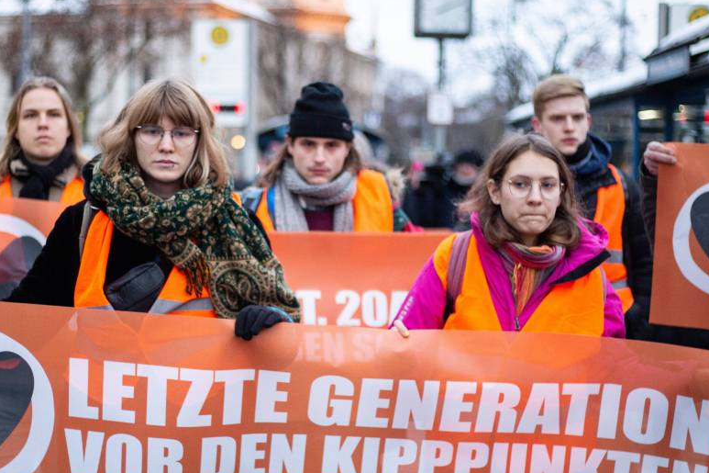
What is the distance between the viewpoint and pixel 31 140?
535cm

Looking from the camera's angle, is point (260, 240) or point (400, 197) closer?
point (260, 240)

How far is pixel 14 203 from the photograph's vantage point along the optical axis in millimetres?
5331

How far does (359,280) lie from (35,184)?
5.25 feet

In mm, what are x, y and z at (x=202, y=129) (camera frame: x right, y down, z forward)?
(-459, -324, 3603)

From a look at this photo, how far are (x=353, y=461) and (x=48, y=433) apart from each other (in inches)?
37.6

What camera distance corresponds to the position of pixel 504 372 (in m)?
3.77

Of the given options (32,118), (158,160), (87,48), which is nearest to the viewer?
(158,160)

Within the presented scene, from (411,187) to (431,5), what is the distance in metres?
3.08

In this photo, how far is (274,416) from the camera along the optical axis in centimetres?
373

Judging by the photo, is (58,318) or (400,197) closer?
(58,318)

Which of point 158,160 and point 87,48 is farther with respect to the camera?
point 87,48

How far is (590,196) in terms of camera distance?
5075mm

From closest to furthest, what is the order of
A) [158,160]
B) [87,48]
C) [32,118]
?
[158,160], [32,118], [87,48]

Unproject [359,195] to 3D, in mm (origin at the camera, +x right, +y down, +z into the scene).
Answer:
(20, -186, 5414)

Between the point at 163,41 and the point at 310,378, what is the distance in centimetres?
6349

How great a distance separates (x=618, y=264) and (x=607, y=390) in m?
1.30

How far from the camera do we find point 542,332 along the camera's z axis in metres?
3.71

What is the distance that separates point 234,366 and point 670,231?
1642 mm

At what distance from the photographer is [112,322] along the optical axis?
141 inches

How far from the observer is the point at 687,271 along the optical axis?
4214 millimetres

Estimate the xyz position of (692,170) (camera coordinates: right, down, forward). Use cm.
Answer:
(118, -23, 427)

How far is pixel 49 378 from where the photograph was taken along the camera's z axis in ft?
11.9
